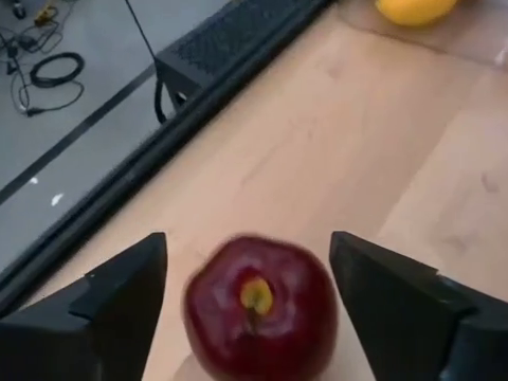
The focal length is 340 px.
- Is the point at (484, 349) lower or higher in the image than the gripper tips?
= lower
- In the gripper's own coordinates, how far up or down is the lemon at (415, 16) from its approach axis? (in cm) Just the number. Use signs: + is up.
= 10.0
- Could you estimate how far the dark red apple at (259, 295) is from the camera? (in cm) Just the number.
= 13.6
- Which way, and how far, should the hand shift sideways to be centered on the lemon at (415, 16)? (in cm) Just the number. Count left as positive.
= -16.3
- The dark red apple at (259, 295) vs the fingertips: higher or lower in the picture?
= lower
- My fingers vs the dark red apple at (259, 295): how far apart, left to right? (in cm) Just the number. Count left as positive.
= -0.7
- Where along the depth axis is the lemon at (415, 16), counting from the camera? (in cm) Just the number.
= 29.7
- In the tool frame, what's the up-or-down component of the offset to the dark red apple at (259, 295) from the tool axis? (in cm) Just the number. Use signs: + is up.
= -2.9
